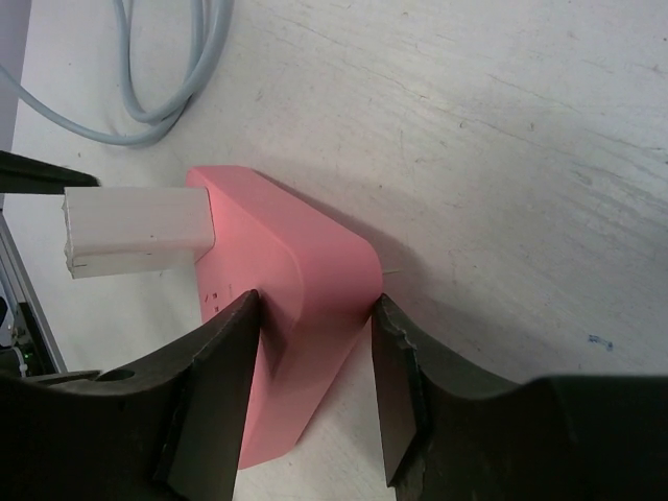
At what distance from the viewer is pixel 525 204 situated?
13.7cm

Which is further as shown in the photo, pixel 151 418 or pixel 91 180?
pixel 91 180

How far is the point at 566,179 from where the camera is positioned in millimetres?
129

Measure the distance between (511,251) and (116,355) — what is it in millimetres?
339

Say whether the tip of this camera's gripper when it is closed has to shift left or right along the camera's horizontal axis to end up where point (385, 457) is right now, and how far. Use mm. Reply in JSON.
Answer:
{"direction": "right", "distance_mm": 21}

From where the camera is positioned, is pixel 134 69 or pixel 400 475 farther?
pixel 134 69

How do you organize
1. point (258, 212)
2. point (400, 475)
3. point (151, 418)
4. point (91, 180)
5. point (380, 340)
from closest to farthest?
1. point (151, 418)
2. point (400, 475)
3. point (380, 340)
4. point (258, 212)
5. point (91, 180)

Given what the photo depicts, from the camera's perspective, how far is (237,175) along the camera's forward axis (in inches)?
7.83

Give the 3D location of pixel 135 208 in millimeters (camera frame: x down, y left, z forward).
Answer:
(-20, 82, 167)

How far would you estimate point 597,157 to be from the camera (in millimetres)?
123

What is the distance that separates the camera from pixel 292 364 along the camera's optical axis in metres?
0.141

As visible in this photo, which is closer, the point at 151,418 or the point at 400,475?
the point at 151,418

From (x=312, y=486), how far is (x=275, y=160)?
16.8cm

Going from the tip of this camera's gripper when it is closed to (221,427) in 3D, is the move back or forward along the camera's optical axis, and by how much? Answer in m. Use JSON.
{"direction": "back", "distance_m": 0.052}

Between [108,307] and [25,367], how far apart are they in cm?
22.0

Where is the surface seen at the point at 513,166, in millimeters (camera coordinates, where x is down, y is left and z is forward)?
(-31, -61, 139)

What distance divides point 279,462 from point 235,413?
127 millimetres

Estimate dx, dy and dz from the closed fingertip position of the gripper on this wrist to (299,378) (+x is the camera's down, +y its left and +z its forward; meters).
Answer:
(0.028, 0.007, 0.001)

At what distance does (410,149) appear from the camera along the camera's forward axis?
0.164 meters

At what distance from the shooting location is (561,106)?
0.129 meters

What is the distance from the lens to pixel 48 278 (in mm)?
472

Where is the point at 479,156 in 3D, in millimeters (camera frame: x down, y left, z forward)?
(-36, -52, 147)

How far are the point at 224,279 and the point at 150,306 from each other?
0.163 m

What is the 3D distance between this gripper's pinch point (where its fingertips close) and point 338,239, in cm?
2.7

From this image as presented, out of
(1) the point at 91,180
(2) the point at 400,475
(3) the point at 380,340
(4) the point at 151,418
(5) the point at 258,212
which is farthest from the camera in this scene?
(1) the point at 91,180

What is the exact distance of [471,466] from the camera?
0.053 meters

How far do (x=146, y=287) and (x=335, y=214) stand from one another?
0.195 meters
